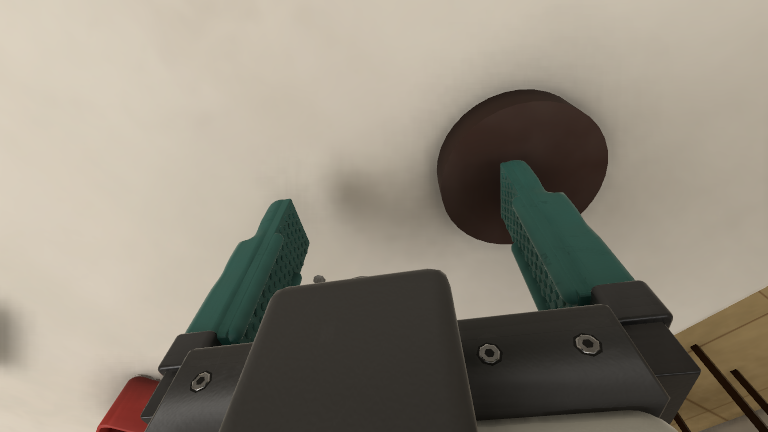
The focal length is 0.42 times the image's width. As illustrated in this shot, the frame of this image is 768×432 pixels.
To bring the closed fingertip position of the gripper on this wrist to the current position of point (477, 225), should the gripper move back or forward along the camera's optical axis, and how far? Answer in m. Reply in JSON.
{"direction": "forward", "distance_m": 0.024}

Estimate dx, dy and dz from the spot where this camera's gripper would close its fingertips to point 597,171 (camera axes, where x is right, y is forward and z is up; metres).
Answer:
(0.098, 0.005, 0.017)

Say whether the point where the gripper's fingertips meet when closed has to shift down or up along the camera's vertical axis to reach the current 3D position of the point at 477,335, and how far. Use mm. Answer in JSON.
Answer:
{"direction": "down", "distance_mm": 29}

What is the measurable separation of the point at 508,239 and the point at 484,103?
0.248 ft

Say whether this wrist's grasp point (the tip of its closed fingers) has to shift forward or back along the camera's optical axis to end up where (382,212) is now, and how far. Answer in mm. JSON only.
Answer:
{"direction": "forward", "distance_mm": 45}

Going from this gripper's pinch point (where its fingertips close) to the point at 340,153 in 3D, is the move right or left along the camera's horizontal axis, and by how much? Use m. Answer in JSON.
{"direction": "left", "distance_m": 0.030}

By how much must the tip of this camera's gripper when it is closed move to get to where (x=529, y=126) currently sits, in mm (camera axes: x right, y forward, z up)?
(60, -7, 36)

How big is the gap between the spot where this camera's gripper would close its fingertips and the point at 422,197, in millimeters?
42

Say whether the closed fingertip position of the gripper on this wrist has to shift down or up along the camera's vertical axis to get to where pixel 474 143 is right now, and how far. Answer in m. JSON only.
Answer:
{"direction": "up", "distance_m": 0.029}

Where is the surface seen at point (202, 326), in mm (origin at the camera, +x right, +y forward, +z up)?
(-54, 99, -33)

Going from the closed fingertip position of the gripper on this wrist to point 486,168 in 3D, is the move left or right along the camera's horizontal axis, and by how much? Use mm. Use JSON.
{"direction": "right", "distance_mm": 44}

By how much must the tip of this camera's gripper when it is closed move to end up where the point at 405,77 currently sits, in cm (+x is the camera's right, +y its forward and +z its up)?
(0.4, 0.1, 6.1)

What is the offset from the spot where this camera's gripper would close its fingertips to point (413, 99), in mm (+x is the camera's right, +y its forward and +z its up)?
(8, 7, 53)

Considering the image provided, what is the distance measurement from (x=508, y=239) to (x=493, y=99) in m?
0.08

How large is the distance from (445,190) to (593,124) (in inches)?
2.81

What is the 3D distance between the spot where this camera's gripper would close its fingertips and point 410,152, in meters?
0.04

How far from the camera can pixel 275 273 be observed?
130 millimetres

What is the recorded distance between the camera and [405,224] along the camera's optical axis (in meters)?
0.21

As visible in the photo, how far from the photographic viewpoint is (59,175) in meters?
0.19

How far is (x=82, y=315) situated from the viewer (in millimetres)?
265
